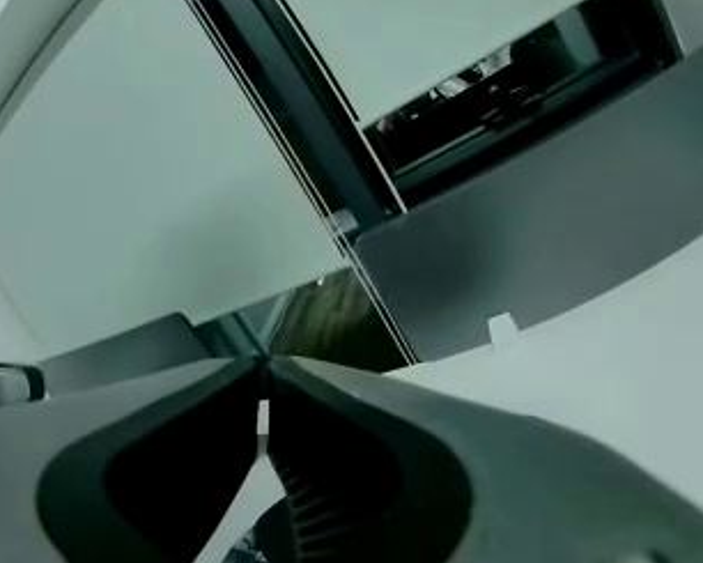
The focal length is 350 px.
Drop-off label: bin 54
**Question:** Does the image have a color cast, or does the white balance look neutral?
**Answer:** It has a noticeable green-teal cast over the whole frame.

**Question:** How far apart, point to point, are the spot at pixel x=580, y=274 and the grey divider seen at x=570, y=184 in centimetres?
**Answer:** 12.6

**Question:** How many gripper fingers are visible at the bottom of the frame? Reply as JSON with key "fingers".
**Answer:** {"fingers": 2}

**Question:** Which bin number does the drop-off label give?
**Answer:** The label says bin 54.

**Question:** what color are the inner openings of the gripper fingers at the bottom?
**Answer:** They look black.

